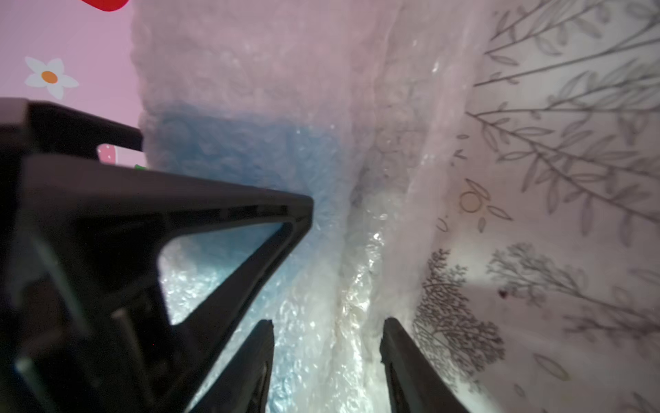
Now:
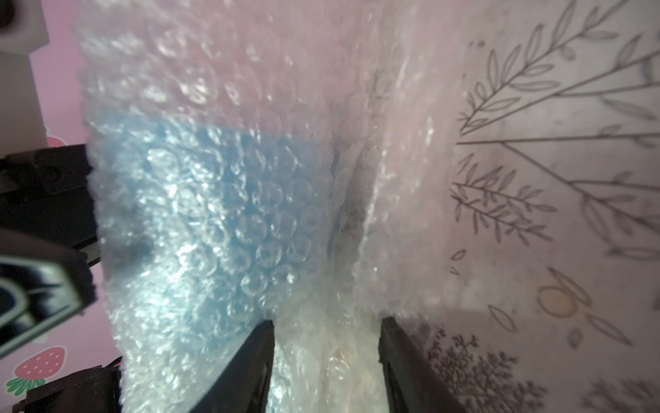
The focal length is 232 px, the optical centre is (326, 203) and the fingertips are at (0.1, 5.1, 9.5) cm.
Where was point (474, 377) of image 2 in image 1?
[424, 274]
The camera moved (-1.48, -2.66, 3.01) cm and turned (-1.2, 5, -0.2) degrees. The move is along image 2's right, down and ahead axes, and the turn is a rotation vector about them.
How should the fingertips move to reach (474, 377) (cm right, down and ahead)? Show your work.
In image 1: (424, 274)
Lens distortion: small
With the camera's turn undone = (424, 274) rotated by (1.2, -5, 0.2) degrees = (400, 267)
Parallax in y = 267 - 377 = -110 px
Pixels from centre = 267 - 203 = 64 px
Depth = (focal length * move down - pixels from centre * move ahead) / parallax = (232 * (-2.66) - 64 * 3.01) / (-110) = (-617.12 - 192.64) / (-110) = -809.76 / (-110) = 7.4 cm
Right of the camera: about 4.7 cm
Down from the camera: about 5.2 cm
From the fingertips = (right, down, depth) - fingertips = (4.7, 5.2, 7.4) - (0.1, 5.1, 9.5) = (4.6, 0.1, -2.1) cm
Between the fingers? maybe
